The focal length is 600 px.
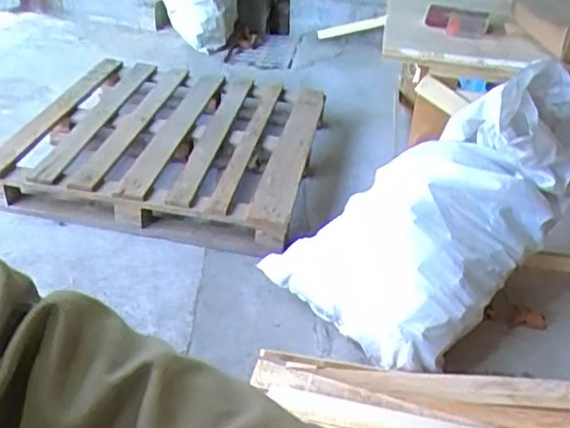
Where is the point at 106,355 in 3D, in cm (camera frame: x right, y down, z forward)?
(-8.2, 6.5, 27.3)

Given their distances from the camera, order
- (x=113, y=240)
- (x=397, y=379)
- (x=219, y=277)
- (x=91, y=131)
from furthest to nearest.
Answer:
(x=91, y=131) → (x=113, y=240) → (x=219, y=277) → (x=397, y=379)

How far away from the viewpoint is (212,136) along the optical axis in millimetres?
2670

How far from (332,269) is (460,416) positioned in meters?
0.51

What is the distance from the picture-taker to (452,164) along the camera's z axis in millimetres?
1441

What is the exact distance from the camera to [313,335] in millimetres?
1527

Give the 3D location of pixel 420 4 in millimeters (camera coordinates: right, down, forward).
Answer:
(397, -615, 1749)

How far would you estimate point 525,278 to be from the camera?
5.903 feet

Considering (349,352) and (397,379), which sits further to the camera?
(349,352)

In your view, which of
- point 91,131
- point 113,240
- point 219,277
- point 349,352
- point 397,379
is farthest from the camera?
point 91,131

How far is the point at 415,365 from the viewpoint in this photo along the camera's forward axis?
4.305 feet

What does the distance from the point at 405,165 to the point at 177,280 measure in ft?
2.44

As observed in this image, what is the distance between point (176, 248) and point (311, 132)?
1230 millimetres

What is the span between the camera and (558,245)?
66.51 inches

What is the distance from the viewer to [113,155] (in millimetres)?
2357

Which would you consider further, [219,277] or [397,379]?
[219,277]

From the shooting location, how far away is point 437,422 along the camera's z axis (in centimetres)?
100.4

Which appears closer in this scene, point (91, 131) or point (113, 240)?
point (113, 240)

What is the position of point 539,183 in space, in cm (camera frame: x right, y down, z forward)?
(59.0, -7.0, 137.9)

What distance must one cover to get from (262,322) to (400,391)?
0.53 metres

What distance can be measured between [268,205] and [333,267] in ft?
1.39

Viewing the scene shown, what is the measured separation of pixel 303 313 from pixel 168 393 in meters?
1.30

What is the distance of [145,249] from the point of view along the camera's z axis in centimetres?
185.4
